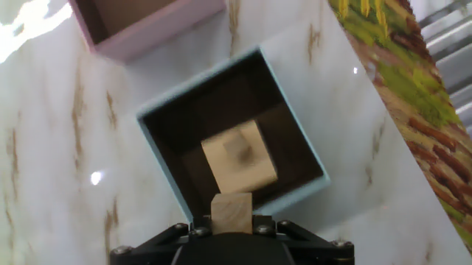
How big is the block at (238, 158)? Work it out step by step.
True size ≈ 6.5 cm
Edges: (226, 130), (252, 190)
Size in the image = √((252 - 226)² + (190 - 130)²) = 65 px
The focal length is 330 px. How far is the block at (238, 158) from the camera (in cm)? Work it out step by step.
Depth = focal length · true size / size in the image = 330 · 6.5 / 65 = 33.0 cm
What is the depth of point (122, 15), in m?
0.40
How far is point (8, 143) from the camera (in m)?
0.42
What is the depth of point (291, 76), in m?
0.39
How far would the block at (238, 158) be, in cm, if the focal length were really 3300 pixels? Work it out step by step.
Depth = focal length · true size / size in the image = 3300 · 6.5 / 65 = 330.0 cm
